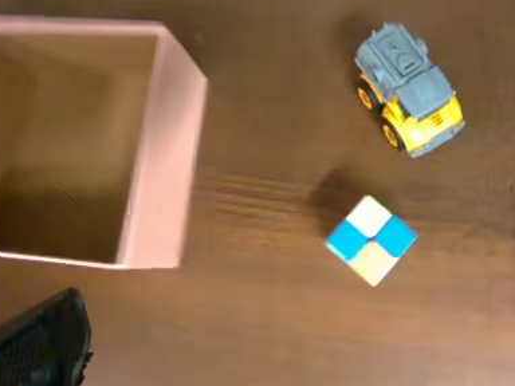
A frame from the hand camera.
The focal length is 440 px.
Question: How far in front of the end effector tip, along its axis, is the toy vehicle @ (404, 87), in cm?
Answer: 26.4 cm or so.

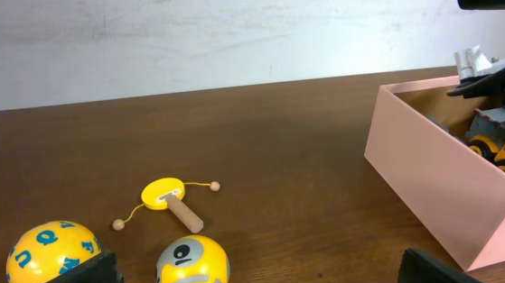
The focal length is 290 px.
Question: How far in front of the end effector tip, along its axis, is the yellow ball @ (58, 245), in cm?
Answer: 10.1 cm or so.

